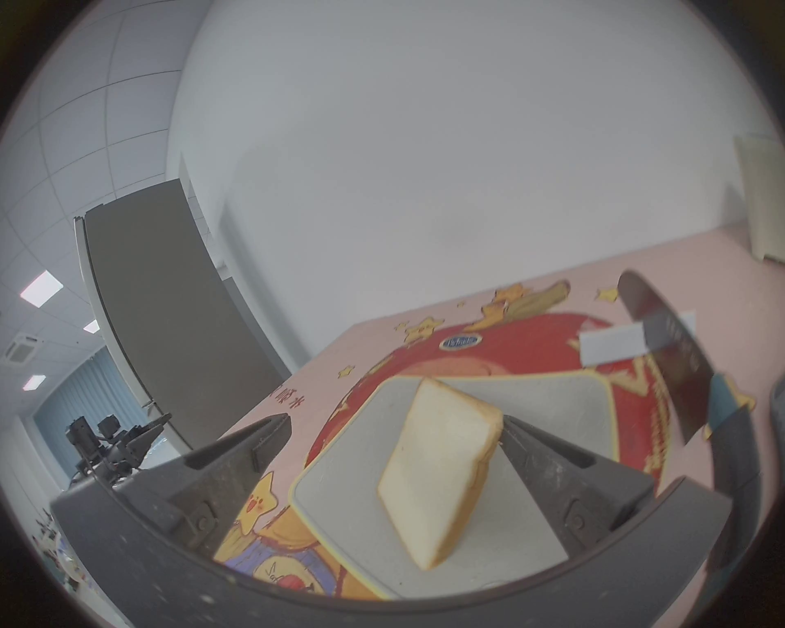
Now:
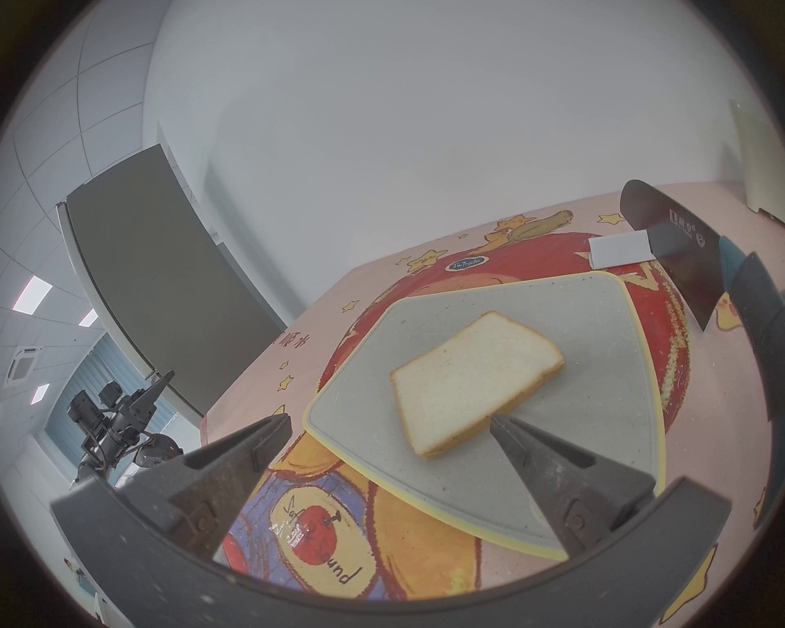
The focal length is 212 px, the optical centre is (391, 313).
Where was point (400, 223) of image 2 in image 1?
[401, 286]
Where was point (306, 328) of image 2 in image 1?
[303, 388]
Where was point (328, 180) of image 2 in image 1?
[334, 238]
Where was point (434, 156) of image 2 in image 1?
[434, 223]
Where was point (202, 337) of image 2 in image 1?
[202, 374]
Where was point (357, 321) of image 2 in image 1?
[350, 392]
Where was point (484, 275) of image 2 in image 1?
[475, 360]
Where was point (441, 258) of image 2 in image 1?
[437, 329]
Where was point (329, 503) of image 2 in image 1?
[305, 575]
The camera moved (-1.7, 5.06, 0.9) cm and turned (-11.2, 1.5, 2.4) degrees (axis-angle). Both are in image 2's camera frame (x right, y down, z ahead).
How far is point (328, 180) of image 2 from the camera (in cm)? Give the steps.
Match in image 1: (334, 238)
Lens distortion: too large to triangulate
Depth by eye: about 49.9 cm
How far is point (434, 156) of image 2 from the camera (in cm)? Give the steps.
Match in image 1: (434, 223)
Lens distortion: too large to triangulate
Depth by eye: about 35.7 cm
